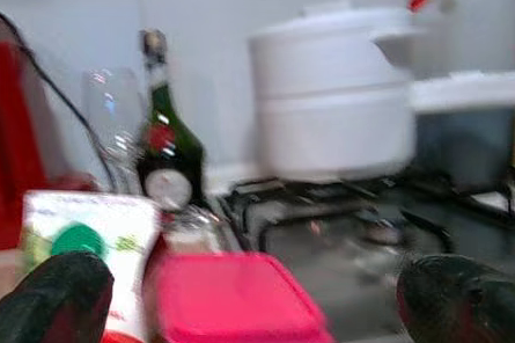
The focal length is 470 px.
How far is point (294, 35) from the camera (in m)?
0.476
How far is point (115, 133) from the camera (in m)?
0.622
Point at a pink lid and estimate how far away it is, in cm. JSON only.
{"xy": [225, 303], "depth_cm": 20.7}
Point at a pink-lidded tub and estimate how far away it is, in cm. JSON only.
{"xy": [240, 323], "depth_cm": 18.9}
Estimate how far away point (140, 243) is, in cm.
23.3
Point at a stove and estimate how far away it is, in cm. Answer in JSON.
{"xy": [346, 236], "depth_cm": 42.6}
